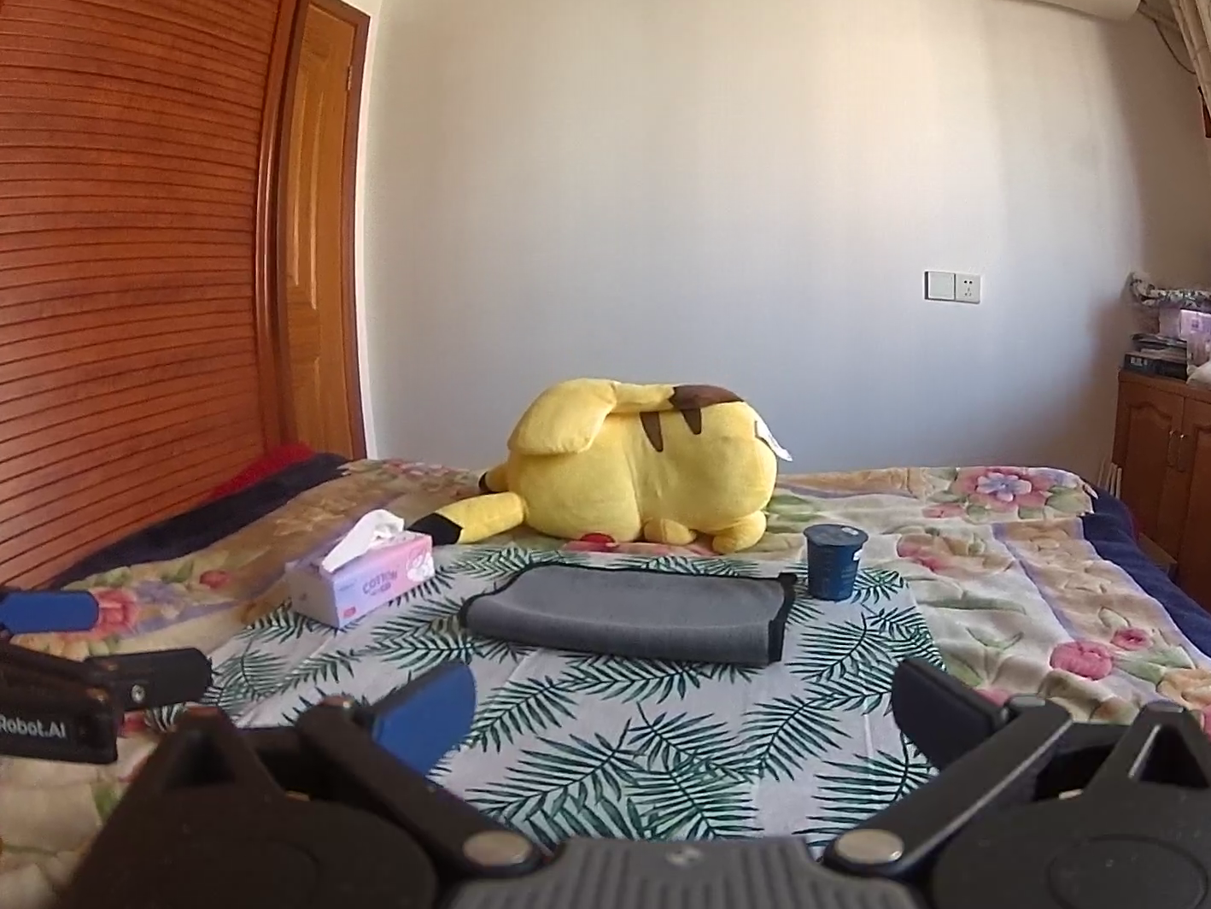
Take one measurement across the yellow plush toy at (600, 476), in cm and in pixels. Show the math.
True span ≈ 20.9 cm
Edges: (599, 533), (604, 380)
Span in the image = √((604 - 599)² + (533 - 380)²) = 153 px
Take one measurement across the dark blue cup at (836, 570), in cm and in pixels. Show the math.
True span ≈ 7.7 cm
Edges: (836, 524), (836, 600)
Span in the image = 600 - 524 = 76 px
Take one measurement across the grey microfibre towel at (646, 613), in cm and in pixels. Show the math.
True span ≈ 29.3 cm
Edges: (463, 605), (786, 620)
Span in the image = √((786 - 463)² + (620 - 605)²) = 323 px
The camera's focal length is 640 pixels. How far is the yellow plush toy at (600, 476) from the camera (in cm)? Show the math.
Distance from the camera = focal length · true span / span in the image = 640 · 20.9 / 153 = 87.4 cm
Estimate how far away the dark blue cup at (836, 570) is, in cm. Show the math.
Distance from the camera = focal length · true span / span in the image = 640 · 7.7 / 76 = 64.8 cm
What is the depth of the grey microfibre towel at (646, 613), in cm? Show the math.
Distance from the camera = focal length · true span / span in the image = 640 · 29.3 / 323 = 58.1 cm
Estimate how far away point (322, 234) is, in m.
1.61
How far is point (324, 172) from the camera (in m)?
1.55
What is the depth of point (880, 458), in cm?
177.1
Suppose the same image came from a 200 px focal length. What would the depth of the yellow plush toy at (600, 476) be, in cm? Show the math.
Distance from the camera = focal length · true span / span in the image = 200 · 20.9 / 153 = 27.3 cm
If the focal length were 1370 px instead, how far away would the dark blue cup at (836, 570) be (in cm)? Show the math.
Distance from the camera = focal length · true span / span in the image = 1370 · 7.7 / 76 = 138.8 cm
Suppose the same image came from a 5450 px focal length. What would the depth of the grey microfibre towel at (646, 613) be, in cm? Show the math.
Distance from the camera = focal length · true span / span in the image = 5450 · 29.3 / 323 = 494.4 cm
